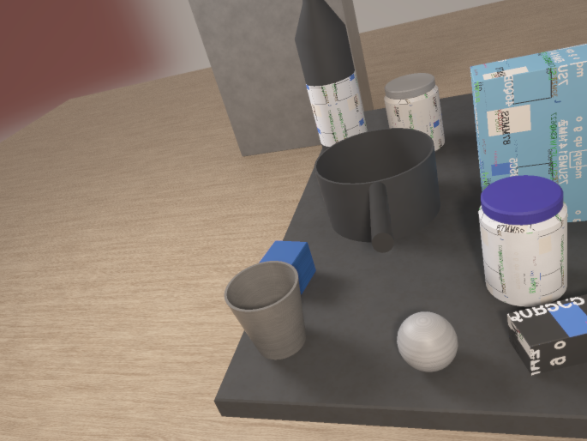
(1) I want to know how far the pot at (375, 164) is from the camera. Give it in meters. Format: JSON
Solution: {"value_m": 0.824}
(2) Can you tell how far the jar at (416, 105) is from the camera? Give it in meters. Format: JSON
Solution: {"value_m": 0.834}
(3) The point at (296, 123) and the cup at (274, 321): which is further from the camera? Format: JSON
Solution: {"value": "point at (296, 123)"}
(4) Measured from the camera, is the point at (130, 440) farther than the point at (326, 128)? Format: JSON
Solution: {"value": true}
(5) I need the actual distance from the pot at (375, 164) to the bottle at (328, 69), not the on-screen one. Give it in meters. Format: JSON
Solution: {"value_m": 0.178}
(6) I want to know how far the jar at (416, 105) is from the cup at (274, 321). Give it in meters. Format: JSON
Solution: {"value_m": 0.473}
